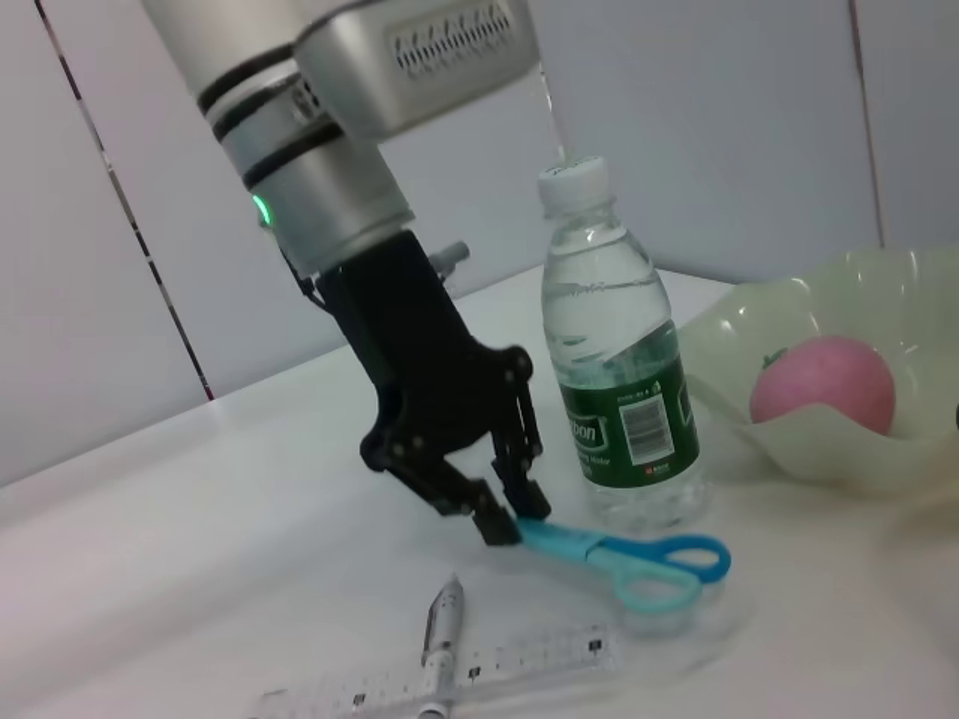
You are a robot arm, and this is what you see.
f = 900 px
For a two-finger grasp, how wide is the bottle? (Unit: millimetres)
Around 58 mm, I'd say.

